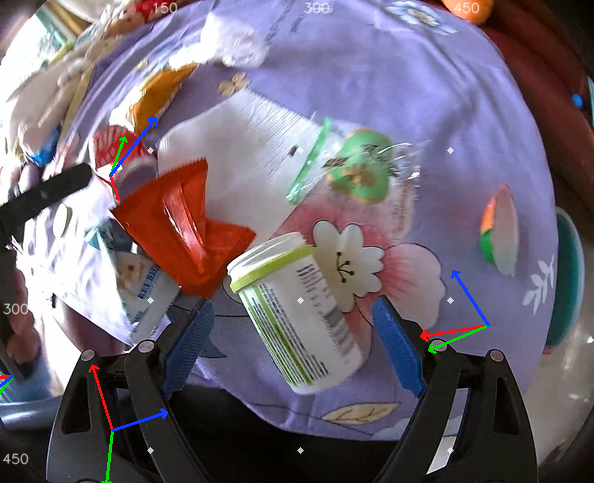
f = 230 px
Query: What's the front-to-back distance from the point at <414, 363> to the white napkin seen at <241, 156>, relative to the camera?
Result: 4.8 in
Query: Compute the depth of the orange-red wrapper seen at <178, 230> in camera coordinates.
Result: 5.8 in
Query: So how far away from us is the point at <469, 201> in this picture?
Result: 5.7 in
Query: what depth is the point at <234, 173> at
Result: 7.1 in
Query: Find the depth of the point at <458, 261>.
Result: 5.6 in
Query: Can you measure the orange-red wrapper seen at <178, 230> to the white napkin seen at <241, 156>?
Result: 3.3 in
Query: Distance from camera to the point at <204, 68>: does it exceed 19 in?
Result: no
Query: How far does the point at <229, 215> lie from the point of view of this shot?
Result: 6.9 in
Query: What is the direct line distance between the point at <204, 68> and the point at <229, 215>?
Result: 9.0 in
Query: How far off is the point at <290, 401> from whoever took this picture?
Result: 5.7 in
